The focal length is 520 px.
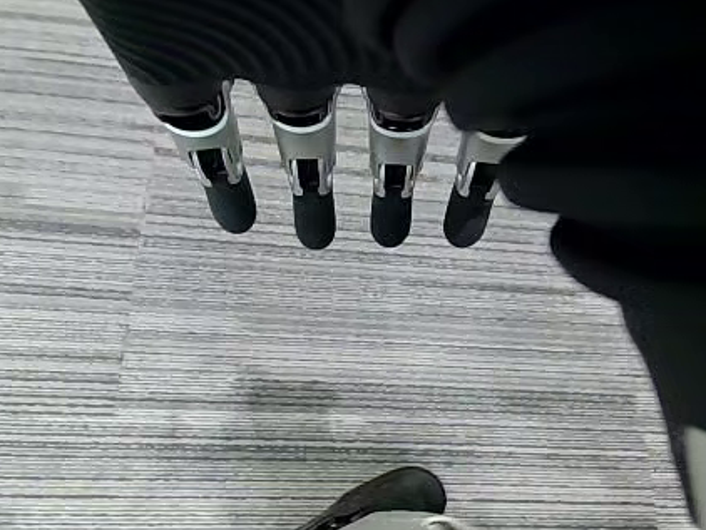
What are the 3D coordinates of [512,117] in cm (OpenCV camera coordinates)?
(1.9, -1.7, 6.5)

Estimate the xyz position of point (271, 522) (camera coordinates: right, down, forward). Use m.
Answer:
(-0.073, 0.231, 0.440)

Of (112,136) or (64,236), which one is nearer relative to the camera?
(64,236)

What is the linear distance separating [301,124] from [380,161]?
32 millimetres

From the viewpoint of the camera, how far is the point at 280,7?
77mm

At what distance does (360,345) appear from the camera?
523 mm

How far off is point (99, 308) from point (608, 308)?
0.535 m

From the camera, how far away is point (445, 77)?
0.067m

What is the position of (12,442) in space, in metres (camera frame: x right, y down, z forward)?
(-0.300, 0.156, 0.439)

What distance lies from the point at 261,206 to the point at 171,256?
108 mm

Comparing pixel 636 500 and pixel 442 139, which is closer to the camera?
pixel 636 500

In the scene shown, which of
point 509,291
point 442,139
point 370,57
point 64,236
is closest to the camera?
point 370,57

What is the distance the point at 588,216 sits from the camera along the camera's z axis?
0.065 metres

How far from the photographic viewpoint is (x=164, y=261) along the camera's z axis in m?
0.529

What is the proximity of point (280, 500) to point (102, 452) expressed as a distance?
164mm

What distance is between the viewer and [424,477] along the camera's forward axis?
0.460m

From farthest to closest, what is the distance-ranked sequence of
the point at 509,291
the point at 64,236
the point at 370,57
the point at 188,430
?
the point at 509,291
the point at 64,236
the point at 188,430
the point at 370,57

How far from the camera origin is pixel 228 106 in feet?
0.434

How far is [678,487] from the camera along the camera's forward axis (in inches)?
20.28

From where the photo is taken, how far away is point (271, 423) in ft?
1.560

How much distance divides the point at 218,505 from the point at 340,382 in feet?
0.524

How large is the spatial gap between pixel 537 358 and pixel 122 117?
0.511 metres

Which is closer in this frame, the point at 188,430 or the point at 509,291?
the point at 188,430
